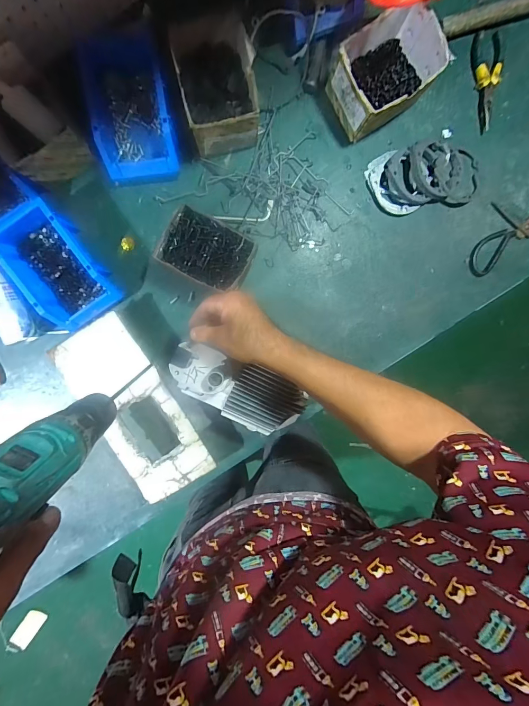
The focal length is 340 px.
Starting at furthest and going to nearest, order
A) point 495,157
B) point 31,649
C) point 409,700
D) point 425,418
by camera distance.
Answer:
1. point 31,649
2. point 495,157
3. point 425,418
4. point 409,700

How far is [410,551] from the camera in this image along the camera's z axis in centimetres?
22.7

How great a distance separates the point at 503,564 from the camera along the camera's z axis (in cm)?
20.2

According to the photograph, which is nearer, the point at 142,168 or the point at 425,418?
the point at 425,418

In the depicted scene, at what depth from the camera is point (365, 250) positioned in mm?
628

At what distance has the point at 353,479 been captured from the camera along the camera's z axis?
5.042 ft

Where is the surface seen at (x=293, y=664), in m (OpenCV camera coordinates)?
(0.016, 0.175, 0.188)

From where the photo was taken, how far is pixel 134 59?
561 millimetres

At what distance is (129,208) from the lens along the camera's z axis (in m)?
0.60

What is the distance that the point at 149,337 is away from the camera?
0.64m

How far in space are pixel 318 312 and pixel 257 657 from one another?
0.53 metres

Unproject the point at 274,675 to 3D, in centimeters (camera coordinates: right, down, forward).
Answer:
(0.5, 17.8, 18.6)

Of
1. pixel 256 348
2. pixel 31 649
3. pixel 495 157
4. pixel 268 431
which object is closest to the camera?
pixel 256 348

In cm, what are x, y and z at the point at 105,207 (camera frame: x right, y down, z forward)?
(-28.3, -25.8, 59.5)

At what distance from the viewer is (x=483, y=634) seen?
174mm

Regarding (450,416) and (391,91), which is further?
(391,91)

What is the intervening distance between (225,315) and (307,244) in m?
0.29

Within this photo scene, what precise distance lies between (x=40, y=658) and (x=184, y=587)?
199.4cm

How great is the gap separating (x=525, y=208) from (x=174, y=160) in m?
0.64

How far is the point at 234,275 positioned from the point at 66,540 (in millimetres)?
619

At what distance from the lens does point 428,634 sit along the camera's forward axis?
0.584 ft

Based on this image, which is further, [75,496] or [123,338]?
[75,496]

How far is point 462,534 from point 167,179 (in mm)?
633
